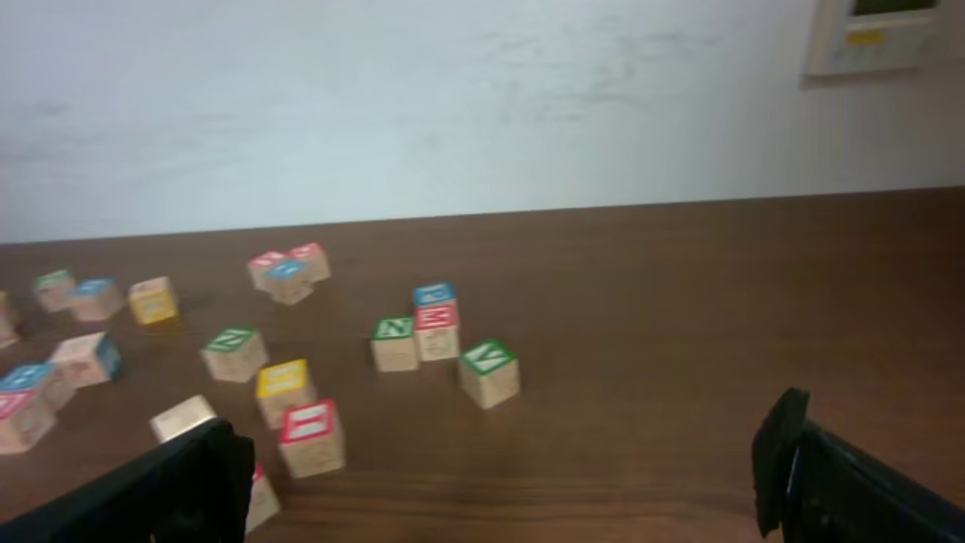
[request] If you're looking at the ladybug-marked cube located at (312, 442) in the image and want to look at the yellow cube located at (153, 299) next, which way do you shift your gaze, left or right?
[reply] left
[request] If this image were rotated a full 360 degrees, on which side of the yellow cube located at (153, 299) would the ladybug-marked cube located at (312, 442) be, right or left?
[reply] right
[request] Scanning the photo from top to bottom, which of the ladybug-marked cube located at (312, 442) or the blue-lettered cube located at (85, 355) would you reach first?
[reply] the blue-lettered cube
